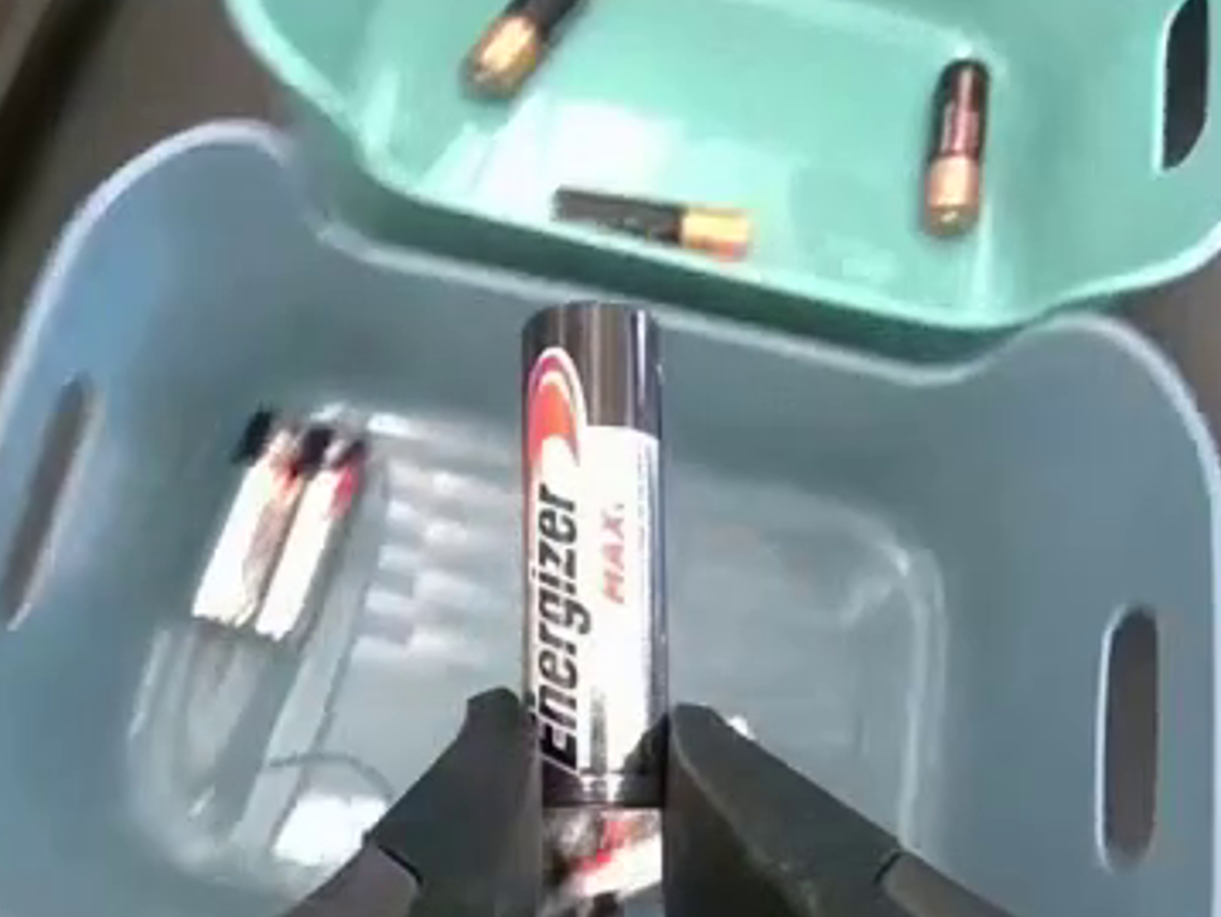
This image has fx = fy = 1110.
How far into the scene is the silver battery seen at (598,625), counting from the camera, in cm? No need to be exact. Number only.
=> 11
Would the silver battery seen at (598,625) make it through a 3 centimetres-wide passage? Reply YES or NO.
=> YES
